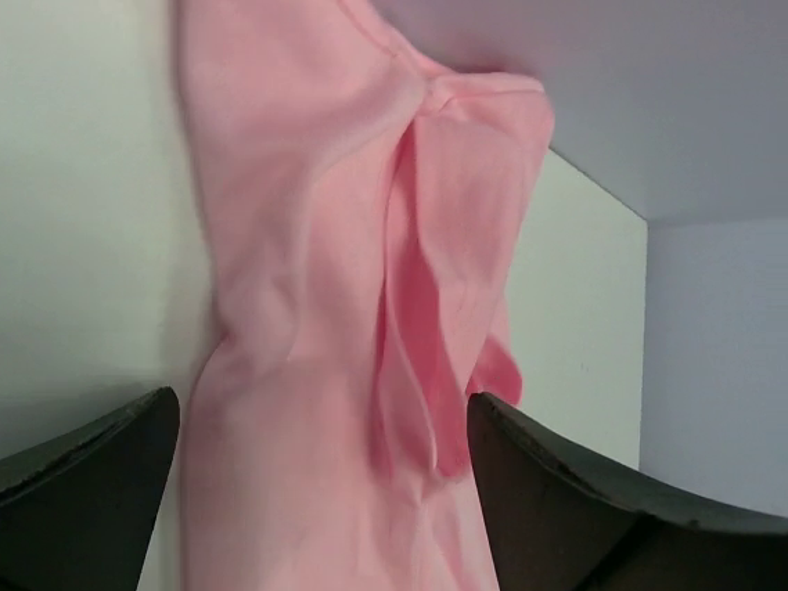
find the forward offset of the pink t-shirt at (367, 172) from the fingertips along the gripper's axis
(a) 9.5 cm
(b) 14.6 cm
a
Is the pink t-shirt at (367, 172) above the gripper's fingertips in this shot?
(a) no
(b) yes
b
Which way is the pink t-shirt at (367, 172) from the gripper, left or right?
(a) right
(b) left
a
